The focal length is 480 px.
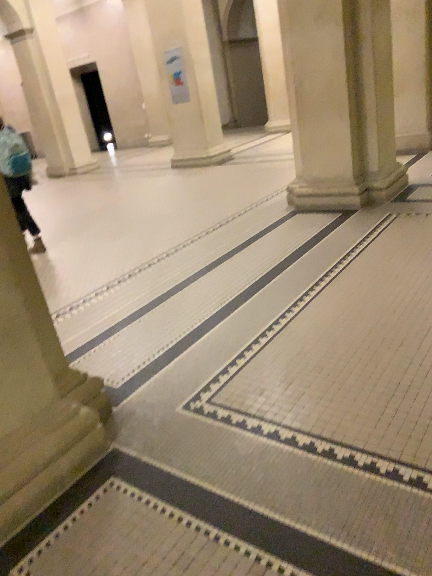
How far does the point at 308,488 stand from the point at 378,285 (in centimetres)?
171

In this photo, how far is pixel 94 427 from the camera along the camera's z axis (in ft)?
6.76

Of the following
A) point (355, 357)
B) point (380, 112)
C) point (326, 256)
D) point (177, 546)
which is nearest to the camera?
point (177, 546)

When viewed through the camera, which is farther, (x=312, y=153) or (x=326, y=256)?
(x=312, y=153)

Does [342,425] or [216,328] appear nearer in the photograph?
[342,425]

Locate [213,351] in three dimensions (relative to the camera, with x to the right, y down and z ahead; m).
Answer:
(-0.01, 0.40, 2.73)

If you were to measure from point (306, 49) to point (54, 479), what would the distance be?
413 centimetres

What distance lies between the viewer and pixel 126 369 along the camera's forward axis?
8.94 ft

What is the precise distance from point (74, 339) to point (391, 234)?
262 centimetres

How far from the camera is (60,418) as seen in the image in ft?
6.41

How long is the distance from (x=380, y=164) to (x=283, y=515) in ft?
13.1

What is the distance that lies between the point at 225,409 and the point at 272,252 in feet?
6.99

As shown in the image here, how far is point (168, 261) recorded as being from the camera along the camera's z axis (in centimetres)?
440

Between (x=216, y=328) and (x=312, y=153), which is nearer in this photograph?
(x=216, y=328)

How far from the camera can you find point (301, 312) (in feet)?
9.73

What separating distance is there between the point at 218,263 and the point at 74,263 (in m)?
1.60

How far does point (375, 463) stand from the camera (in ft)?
5.72

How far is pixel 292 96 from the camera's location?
463 cm

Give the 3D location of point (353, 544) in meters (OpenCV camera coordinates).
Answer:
(0.42, 0.81, 1.47)

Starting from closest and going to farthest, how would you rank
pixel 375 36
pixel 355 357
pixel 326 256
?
pixel 355 357 < pixel 326 256 < pixel 375 36

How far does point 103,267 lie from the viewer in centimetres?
453

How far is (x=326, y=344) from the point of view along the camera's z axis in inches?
101

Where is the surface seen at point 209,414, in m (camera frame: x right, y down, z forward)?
(-0.03, 0.61, 2.20)
